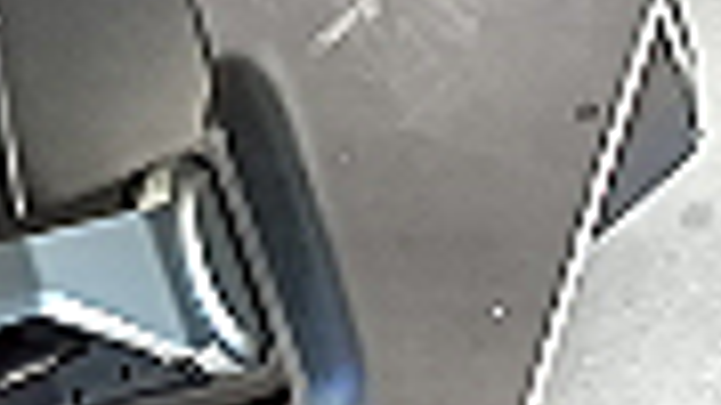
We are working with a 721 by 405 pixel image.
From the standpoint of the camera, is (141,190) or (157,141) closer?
(141,190)

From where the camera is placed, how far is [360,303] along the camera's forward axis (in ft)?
1.305

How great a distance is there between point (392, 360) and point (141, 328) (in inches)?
5.61

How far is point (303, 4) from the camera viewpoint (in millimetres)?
422

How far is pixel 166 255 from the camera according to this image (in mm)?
338

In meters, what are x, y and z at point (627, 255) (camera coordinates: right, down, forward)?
(0.225, 0.047, 0.675)

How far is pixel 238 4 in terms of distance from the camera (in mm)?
431

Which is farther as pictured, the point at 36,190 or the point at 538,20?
the point at 36,190

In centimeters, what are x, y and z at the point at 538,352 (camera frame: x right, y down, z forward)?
(8.7, 7.6, 38.1)

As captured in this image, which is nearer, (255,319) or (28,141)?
(255,319)

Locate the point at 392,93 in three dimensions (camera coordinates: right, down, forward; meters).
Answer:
(0.016, -0.058, 0.406)

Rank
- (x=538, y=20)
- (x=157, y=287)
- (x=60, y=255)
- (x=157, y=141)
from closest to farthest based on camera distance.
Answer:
(x=60, y=255), (x=157, y=287), (x=538, y=20), (x=157, y=141)

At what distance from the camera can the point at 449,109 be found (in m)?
0.399

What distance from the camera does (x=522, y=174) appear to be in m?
0.388

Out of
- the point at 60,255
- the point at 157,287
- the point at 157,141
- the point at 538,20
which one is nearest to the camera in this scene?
the point at 60,255

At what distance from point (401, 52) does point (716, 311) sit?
412 mm

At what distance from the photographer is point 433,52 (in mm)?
403

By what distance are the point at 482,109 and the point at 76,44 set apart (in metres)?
0.294

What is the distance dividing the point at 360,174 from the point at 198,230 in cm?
9.8

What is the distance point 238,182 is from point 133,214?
7.4 cm

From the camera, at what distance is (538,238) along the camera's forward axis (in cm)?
38.4

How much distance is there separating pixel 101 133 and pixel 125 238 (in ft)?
0.658

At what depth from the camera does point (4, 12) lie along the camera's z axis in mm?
532
